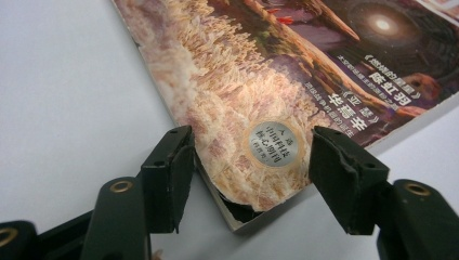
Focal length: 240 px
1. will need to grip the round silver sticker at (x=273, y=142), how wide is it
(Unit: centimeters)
2.0 cm
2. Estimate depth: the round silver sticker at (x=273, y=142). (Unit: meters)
0.100 m
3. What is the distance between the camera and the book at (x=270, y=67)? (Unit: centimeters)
12.6 cm
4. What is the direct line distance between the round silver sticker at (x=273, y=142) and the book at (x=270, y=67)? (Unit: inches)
1.8 in
